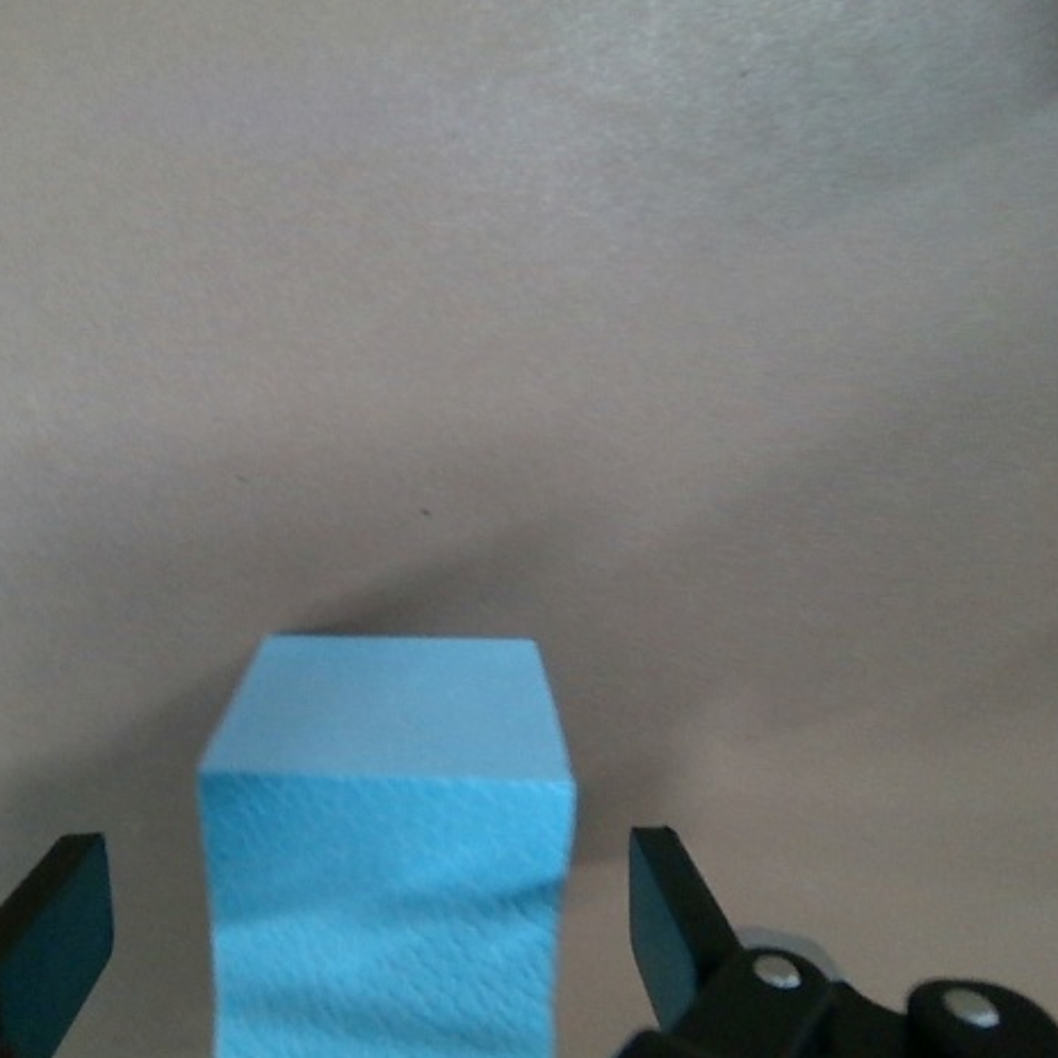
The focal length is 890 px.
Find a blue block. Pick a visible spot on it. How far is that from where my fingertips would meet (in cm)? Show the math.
Where the fingertips would meet: at (371, 847), depth ≈ 16.4 cm
Blue block: at (391, 794), depth ≈ 13.2 cm
Ahead = object depth - fingertip depth = 13.2 - 16.4 = -3.2 cm
Right of the fingertips ≈ 0.5 cm
Down from the fingertips ≈ -1.9 cm
Straight-line distance = sqrt(ahead^2 + right^2 + down^2) = sqrt((-3.2)^2 + 0.5^2 + (-1.9)^2) = 3.8 cm
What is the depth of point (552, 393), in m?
0.18
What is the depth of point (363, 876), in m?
0.14
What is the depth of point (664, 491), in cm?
18.6
